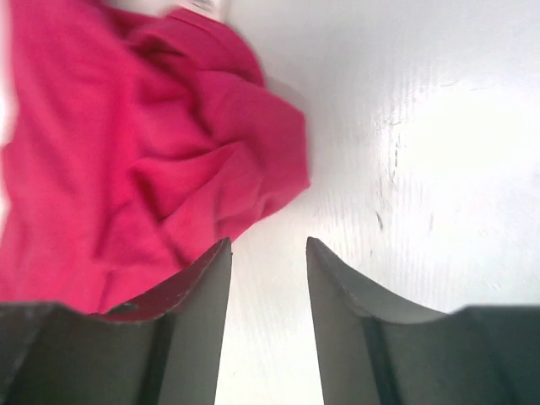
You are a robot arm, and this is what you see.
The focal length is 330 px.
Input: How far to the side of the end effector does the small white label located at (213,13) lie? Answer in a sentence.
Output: Compared with the fingertips, the small white label located at (213,13) sits off to the side by 32 mm to the left.
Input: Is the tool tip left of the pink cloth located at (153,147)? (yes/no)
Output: No
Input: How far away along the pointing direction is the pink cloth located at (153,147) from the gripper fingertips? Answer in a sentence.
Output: Counting only the direction the gripper points, the pink cloth located at (153,147) is ahead of the jaw tips by 78 mm.
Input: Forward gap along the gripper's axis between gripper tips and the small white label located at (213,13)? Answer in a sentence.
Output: Measured along the approach axis, the fingertips are short of the small white label located at (213,13) by 126 mm.
